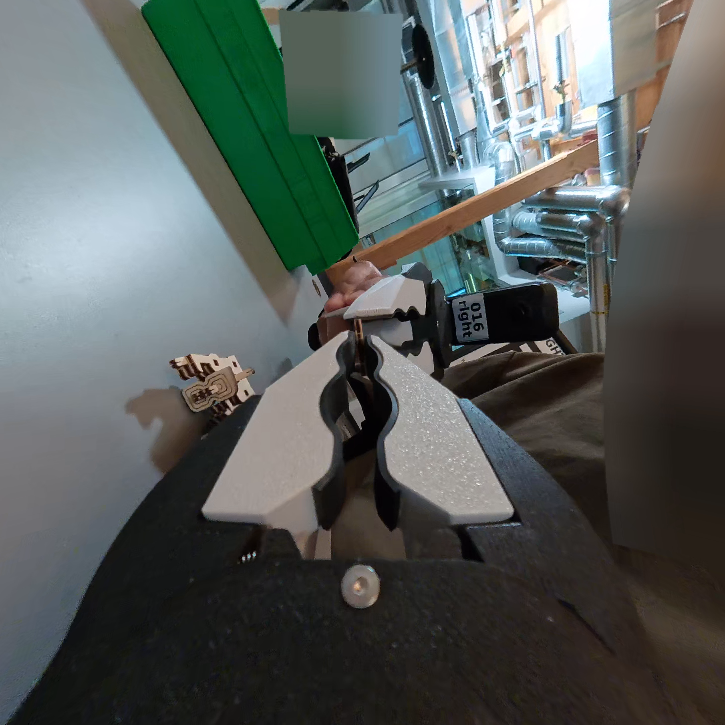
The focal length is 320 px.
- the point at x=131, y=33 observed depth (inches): 10.4
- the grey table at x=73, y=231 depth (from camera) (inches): 4.9
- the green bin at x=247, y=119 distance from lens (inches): 13.6
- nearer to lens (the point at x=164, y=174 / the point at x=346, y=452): point at x=164, y=174
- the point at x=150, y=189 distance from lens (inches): 7.5
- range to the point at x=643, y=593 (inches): 7.0
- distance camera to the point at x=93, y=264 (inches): 5.0
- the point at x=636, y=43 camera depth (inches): 73.7
